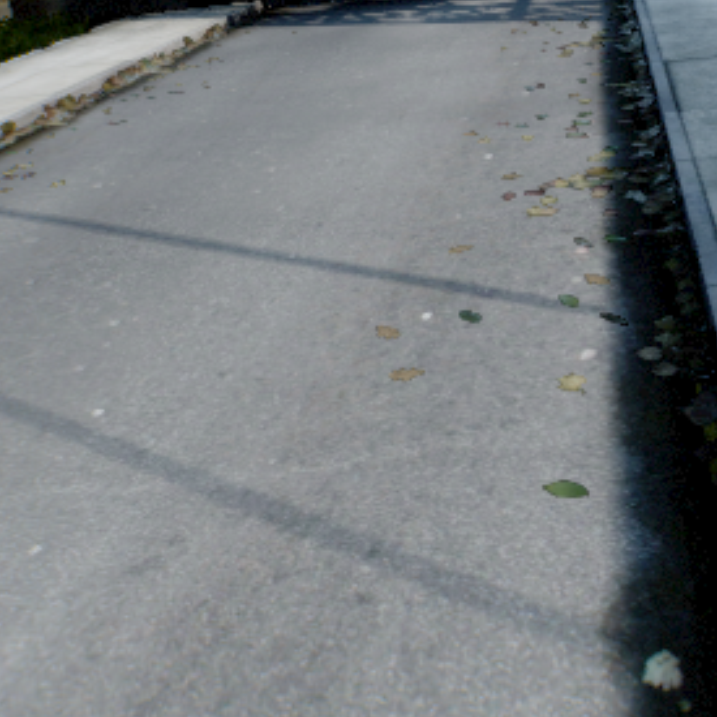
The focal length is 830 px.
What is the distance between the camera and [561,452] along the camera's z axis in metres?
3.65

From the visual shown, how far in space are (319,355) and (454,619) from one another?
1962 millimetres

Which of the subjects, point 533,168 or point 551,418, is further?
point 533,168

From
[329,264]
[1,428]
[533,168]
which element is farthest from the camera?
[533,168]

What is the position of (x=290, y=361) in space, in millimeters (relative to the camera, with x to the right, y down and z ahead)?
(-340, -24, 4754)

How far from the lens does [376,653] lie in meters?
3.06

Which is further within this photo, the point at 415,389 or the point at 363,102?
the point at 363,102

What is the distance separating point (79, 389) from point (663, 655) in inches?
134

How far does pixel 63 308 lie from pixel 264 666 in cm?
350

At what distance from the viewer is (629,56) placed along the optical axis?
9.03m

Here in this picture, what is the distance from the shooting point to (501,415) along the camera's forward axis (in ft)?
13.0

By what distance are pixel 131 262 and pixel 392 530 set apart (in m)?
3.67

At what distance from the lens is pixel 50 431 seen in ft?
15.3

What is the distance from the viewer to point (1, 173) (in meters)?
9.12

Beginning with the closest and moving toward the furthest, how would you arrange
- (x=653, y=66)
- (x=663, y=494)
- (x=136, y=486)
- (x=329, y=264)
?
(x=663, y=494) → (x=136, y=486) → (x=329, y=264) → (x=653, y=66)

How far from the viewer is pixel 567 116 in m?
7.52

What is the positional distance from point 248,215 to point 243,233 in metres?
0.37

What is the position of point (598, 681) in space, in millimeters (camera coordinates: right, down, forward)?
(766, 977, 2758)

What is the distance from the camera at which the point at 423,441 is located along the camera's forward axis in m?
3.92

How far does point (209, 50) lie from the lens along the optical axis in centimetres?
1365

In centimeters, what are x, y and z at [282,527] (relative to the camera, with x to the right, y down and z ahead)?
(-27, 64, 367)

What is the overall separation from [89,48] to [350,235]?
10646 millimetres

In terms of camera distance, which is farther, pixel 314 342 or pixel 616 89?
pixel 616 89
